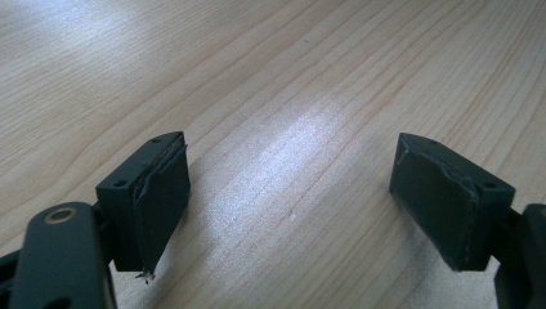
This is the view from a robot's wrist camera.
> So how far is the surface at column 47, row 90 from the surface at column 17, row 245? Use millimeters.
67 millimeters
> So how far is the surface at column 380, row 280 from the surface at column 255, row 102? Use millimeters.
83 millimeters
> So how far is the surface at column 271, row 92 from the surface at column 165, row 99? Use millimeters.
46 millimeters
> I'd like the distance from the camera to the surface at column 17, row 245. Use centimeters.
9.4 centimeters
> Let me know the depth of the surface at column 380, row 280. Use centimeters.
9.3 centimeters
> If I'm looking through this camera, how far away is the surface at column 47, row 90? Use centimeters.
12.2 centimeters
